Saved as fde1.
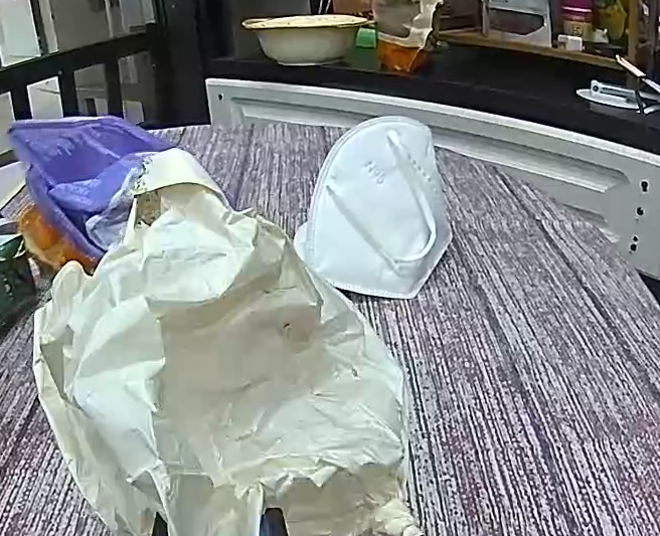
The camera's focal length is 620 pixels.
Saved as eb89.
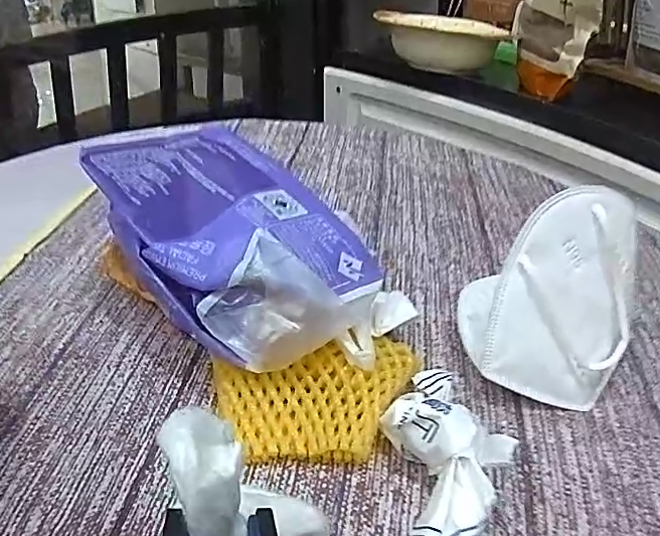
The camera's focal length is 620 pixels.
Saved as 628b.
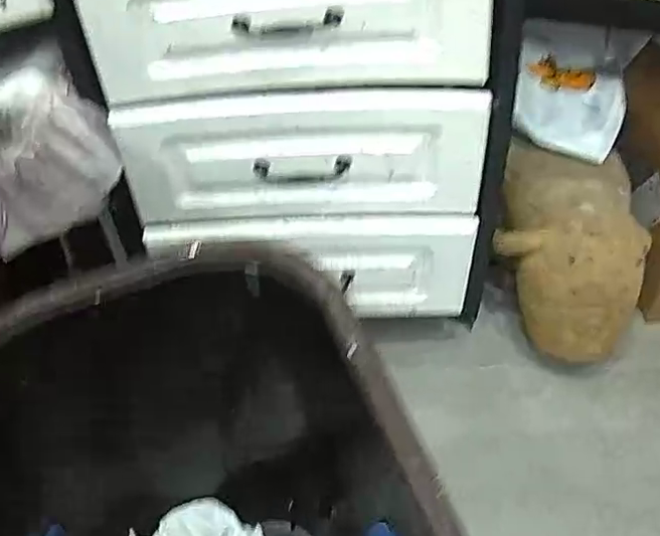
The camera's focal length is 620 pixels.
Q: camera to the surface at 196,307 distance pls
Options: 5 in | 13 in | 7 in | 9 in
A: 13 in
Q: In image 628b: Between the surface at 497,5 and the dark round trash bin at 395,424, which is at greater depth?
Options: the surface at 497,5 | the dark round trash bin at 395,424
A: the surface at 497,5
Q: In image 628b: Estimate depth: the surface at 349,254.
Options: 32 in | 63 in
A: 32 in
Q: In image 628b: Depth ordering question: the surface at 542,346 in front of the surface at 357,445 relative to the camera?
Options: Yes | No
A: No
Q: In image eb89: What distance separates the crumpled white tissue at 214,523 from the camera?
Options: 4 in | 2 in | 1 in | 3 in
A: 4 in
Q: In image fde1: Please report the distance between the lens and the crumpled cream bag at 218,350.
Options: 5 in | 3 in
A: 5 in
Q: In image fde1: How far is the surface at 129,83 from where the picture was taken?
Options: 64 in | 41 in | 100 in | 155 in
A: 64 in
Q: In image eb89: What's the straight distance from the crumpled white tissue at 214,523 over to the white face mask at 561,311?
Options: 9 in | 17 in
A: 9 in
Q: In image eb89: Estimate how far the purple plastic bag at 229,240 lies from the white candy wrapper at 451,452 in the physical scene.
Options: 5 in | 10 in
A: 5 in
